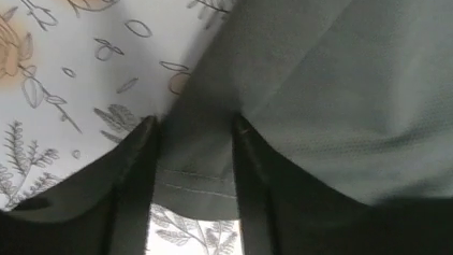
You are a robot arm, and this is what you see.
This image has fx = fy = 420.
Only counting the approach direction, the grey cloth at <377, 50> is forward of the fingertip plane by 0.4 inches.
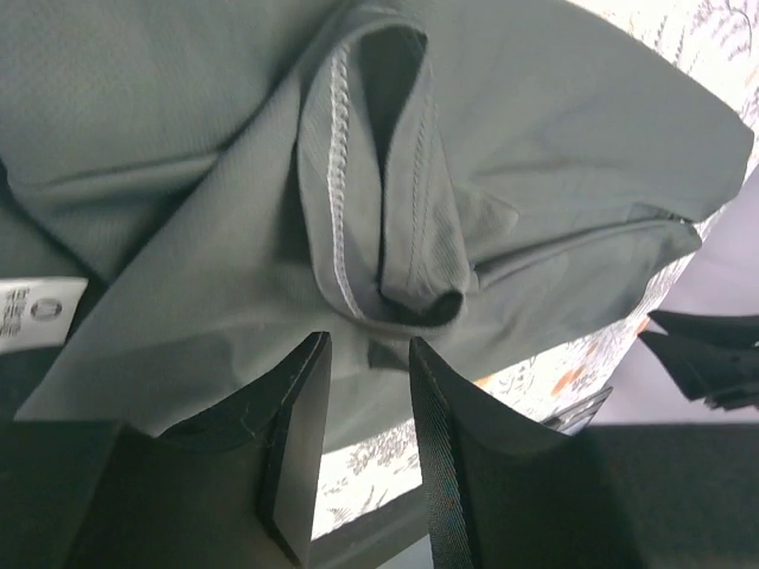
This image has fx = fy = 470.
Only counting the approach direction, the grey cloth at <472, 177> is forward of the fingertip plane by 3.0 inches.
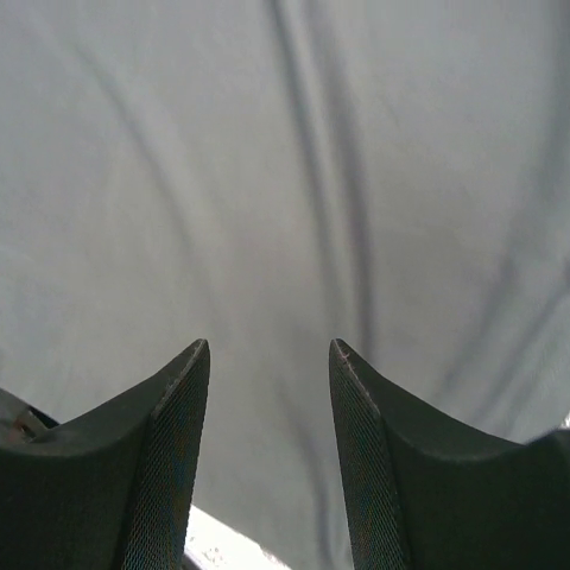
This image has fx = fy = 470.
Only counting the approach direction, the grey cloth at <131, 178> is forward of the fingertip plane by 4.9 inches.
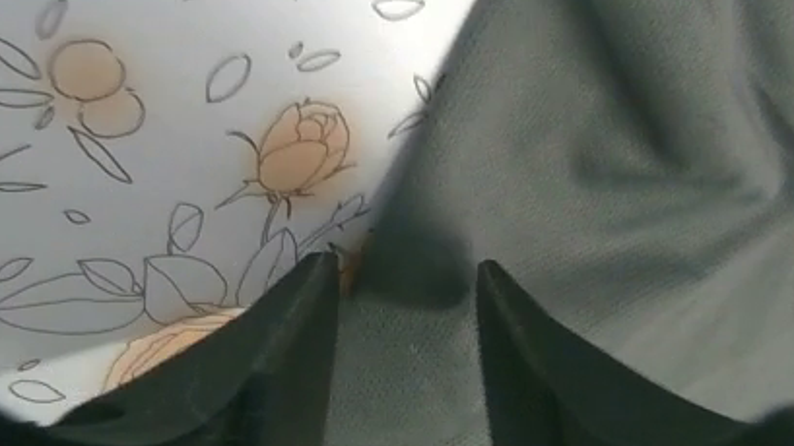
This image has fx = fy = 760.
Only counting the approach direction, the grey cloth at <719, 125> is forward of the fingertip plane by 0.9 inches.
